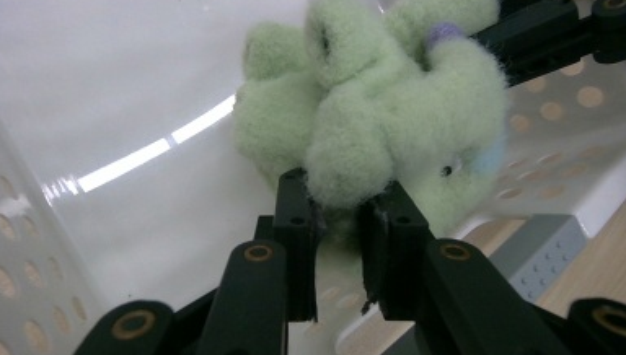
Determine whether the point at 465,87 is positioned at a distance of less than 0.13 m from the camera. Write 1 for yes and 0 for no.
1

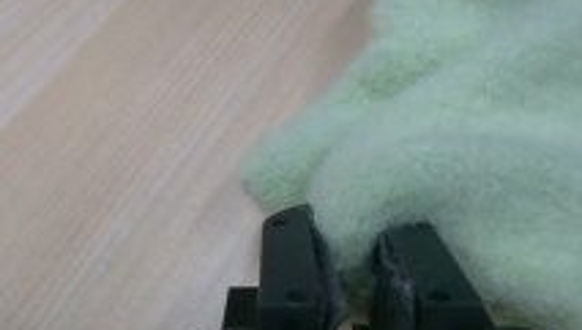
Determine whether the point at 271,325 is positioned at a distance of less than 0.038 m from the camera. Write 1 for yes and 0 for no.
0

